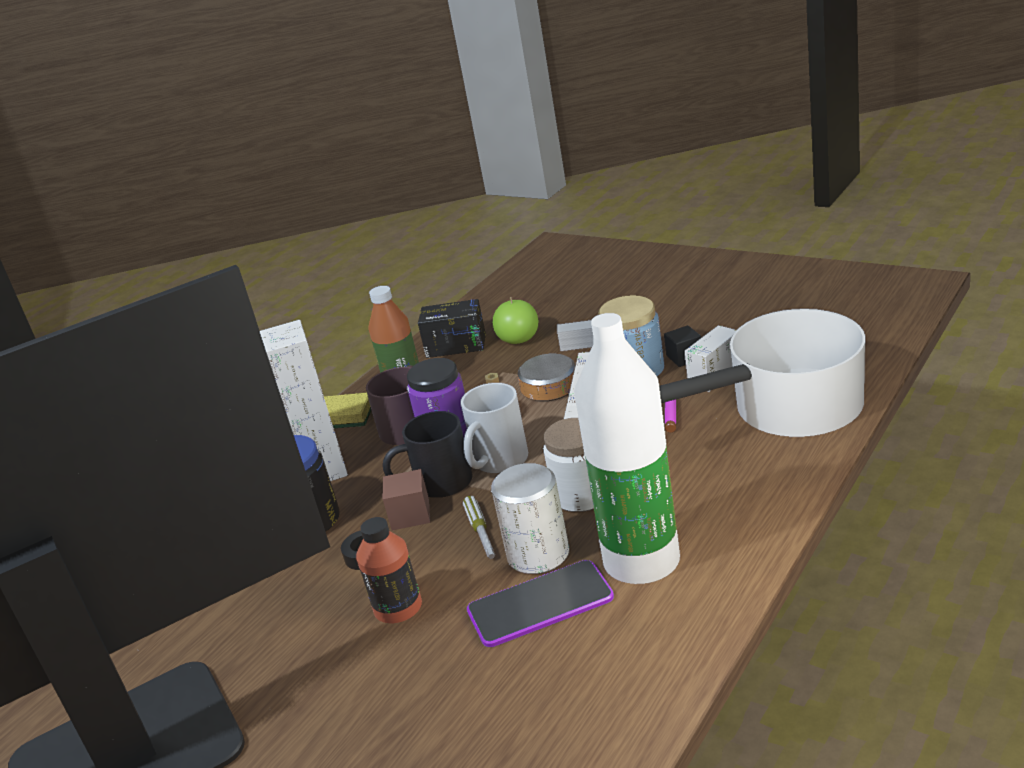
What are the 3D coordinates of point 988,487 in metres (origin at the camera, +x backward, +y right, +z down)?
(-2.522, 1.078, 0.234)

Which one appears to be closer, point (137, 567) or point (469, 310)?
point (137, 567)

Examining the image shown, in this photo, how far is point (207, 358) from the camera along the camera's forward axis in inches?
40.77

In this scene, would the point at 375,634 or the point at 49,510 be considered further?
the point at 375,634

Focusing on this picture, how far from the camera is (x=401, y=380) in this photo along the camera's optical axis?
1.61 m

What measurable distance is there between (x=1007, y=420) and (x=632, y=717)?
198.5 centimetres

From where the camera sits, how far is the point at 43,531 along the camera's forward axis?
3.334ft

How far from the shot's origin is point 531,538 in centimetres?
125.7

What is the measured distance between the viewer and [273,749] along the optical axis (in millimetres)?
1127

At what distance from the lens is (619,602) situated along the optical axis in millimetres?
1223

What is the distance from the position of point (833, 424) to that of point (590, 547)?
0.36 metres

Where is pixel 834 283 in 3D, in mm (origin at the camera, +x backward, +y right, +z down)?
(-1763, 510, -159)

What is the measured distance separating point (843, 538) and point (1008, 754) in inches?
24.84

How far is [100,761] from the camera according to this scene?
1105mm

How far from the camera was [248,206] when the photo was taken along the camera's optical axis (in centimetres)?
457.0

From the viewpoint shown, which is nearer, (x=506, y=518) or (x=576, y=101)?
(x=506, y=518)

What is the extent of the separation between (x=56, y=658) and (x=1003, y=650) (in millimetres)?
1748

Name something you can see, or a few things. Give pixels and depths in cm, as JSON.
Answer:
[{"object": "mug", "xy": [493, 430], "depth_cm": 143.9}, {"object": "can", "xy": [530, 518], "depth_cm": 124.3}]
